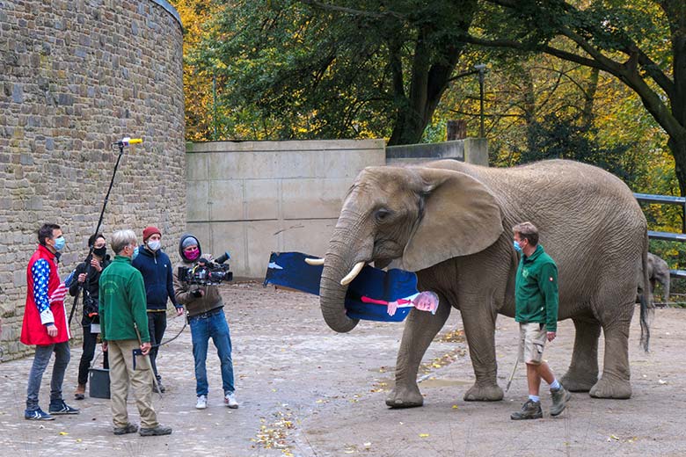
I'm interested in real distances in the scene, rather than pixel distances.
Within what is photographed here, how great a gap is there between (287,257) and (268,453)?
8.10 feet

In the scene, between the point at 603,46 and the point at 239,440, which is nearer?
the point at 239,440

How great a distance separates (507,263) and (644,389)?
2.26 m

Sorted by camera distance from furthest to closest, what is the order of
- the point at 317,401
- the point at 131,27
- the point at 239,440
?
the point at 131,27 > the point at 317,401 > the point at 239,440

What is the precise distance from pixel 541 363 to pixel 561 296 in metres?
1.46

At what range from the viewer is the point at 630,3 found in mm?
25516

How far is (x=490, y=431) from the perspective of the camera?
8852 millimetres

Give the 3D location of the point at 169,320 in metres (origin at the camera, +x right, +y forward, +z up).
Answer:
(-3.23, 19.67, -1.71)

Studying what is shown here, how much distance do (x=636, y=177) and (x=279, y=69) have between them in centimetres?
1017

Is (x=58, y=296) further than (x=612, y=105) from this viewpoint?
No

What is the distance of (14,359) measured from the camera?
14438 millimetres

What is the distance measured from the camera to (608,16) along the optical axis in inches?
901

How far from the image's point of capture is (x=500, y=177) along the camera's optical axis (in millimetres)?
10820

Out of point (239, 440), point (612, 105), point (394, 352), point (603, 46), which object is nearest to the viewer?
point (239, 440)

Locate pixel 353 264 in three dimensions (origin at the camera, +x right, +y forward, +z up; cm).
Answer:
(10, 950, -32)

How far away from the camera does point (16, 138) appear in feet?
48.9

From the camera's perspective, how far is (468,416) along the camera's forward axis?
9594mm

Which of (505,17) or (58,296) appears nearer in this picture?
(58,296)

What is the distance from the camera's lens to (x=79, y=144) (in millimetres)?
16609

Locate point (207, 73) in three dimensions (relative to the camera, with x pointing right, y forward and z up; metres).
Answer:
(-4.60, 35.84, 5.26)

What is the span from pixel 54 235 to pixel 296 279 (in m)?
2.41

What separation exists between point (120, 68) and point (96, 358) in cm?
628

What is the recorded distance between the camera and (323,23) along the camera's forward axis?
28391 millimetres
